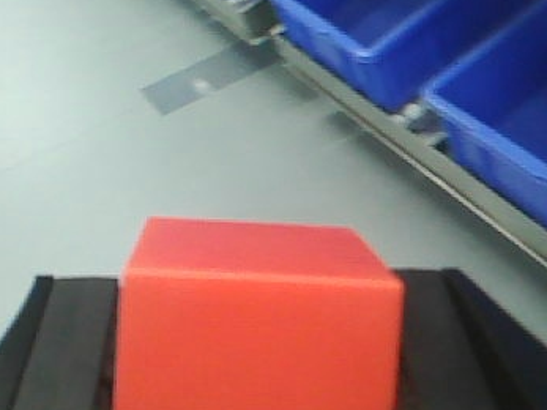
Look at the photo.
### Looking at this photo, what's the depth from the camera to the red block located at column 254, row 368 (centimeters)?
Around 9.8 cm.

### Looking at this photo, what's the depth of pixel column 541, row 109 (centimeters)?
Around 113.2 cm.

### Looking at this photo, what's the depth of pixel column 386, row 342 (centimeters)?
Around 10.1 cm.

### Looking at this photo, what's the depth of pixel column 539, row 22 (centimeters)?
Around 121.9 cm.

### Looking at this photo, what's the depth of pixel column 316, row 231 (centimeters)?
Around 12.4 cm.

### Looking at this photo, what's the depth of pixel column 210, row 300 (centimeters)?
Around 9.7 cm.

